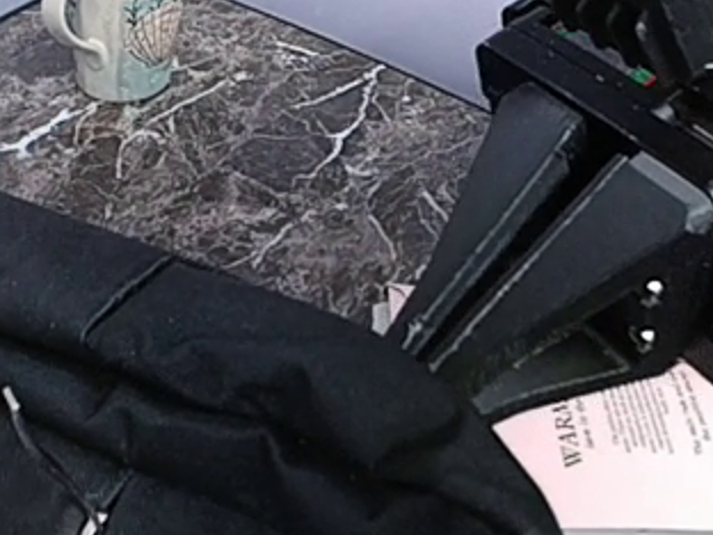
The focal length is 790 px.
Prompt: how far apart the spot at pixel 188,234 and the spot at pixel 314,46
Report lengths in meters. A rough figure will do.
Response: 0.27

Prompt: how far apart the spot at pixel 81,211 and the spot at pixel 510,401
Report lengths in meters. A rough figure will do.
Response: 0.37

Prompt: how far apart the spot at pixel 634,504 and the spot at pixel 145,99
Report lengths in meters. A rough figure will do.
Response: 0.44

Prompt: depth of the spot at pixel 81,211
Report lengths in meters. A rough figure will do.
Response: 0.48

